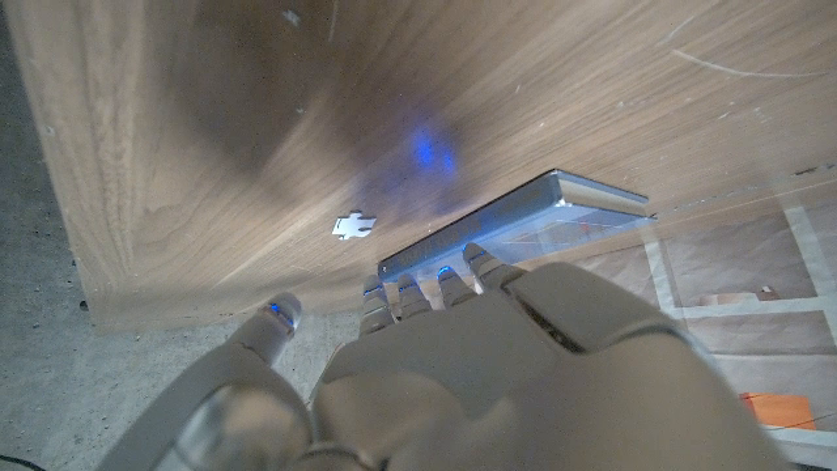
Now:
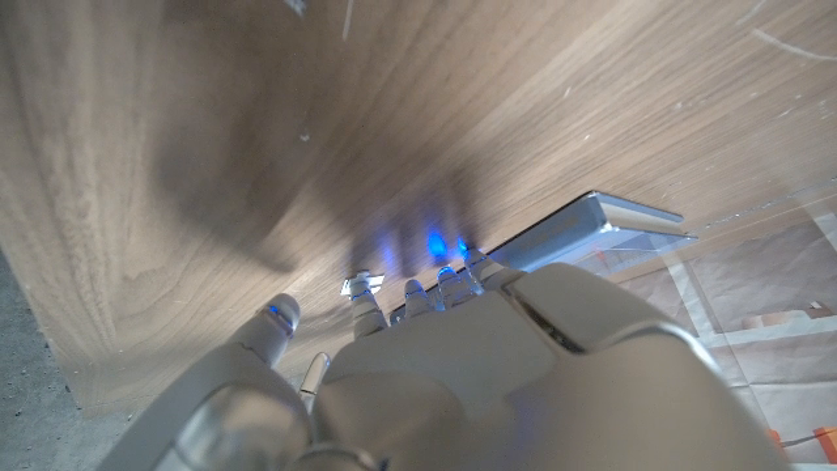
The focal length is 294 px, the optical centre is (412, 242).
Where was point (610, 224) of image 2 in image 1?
[564, 200]
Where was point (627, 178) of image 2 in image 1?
[586, 160]
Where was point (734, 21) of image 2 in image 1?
[654, 43]
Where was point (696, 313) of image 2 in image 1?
[662, 288]
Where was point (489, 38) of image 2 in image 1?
[447, 46]
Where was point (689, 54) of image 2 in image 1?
[621, 65]
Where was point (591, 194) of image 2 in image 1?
[553, 172]
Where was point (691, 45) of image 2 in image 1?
[620, 59]
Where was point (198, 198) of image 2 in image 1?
[212, 150]
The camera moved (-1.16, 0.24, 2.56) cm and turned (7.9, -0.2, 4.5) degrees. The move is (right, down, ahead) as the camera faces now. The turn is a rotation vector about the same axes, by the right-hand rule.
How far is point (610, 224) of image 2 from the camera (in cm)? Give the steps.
Match in image 1: (564, 200)
Lens distortion: small
Corrected for the turn = (564, 200) rotated by (-7.9, 0.2, -4.5) degrees = (561, 229)
Shift in x = 561 - 610 = -49 px
Pixels from centre = 561 - 412 = 149 px
Depth = (focal length * move right - pixels from centre * move ahead) / shift = (294 * (-1.16) - 149 * 2.56) / (-49) = (-341.04 - 381.44) / (-49) = -722.48 / (-49) = 14.7 cm
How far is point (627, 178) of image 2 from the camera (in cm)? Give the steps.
Match in image 1: (586, 160)
Lens distortion: small
Corrected for the turn = (586, 160) rotated by (-7.9, 0.2, -4.5) degrees = (577, 189)
Shift in x = 577 - 627 = -50 px
Pixels from centre = 577 - 412 = 165 px
Depth = (focal length * move right - pixels from centre * move ahead) / shift = (294 * (-1.16) - 165 * 2.56) / (-50) = (-341.04 - 422.4) / (-50) = -763.44 / (-50) = 15.3 cm
